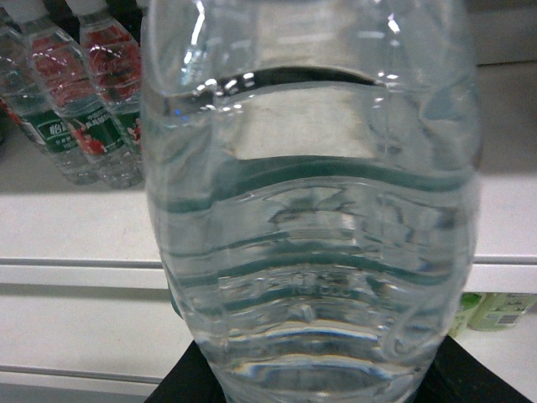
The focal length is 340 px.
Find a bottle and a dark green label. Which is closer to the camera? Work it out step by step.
Bottle: pixel (54, 58), depth ≈ 33.1 cm
Dark green label: pixel (96, 133), depth ≈ 38.0 cm
Depths: 33.1 < 38.0
Closer to the camera: bottle
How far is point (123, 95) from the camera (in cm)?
34.4
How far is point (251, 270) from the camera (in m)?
0.086
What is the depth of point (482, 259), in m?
0.310
